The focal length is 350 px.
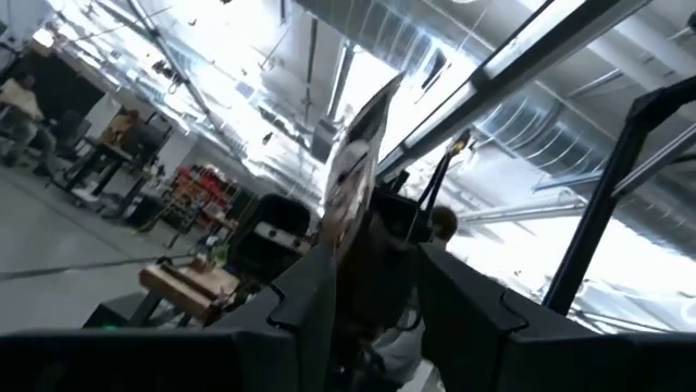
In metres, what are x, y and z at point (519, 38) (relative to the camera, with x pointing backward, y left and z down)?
(-1.561, -0.754, -0.716)

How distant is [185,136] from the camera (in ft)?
16.584

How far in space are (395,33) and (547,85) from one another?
93.8 centimetres

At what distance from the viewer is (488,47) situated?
1.962 meters

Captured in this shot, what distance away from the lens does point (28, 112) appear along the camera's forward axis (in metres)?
4.165

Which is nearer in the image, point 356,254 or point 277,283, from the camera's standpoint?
point 277,283

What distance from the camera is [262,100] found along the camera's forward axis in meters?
4.704

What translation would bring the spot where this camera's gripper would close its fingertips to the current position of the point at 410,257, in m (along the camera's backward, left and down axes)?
(-0.122, -0.029, 0.019)

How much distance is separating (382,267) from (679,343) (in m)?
0.183

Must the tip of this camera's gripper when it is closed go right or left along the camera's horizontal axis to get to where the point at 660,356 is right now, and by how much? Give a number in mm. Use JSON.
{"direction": "right", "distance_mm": 21}

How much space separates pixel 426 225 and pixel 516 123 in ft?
6.865

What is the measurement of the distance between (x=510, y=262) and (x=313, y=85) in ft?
9.918

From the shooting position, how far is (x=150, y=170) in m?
4.945

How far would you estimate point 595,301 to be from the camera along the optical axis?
3.680 metres

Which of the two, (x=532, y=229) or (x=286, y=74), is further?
(x=286, y=74)

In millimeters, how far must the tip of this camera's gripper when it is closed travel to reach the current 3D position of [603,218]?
685

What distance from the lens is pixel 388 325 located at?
0.219 m

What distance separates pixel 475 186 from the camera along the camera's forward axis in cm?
348.8

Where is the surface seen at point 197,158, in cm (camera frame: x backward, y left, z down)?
(-505.9, 220.6, -58.6)

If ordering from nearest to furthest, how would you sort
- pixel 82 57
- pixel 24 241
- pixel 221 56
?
pixel 24 241 → pixel 221 56 → pixel 82 57

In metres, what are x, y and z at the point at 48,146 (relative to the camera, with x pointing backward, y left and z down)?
(-4.537, 3.937, -0.686)

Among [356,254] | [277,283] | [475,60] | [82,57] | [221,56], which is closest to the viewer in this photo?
[277,283]

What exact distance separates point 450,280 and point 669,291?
4.171 meters

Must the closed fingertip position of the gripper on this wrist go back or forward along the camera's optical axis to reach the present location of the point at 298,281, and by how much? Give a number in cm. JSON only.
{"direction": "back", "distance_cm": 3.3}

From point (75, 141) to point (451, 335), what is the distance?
6011 millimetres

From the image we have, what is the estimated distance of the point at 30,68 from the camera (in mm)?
4171

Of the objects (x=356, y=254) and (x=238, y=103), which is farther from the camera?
(x=238, y=103)
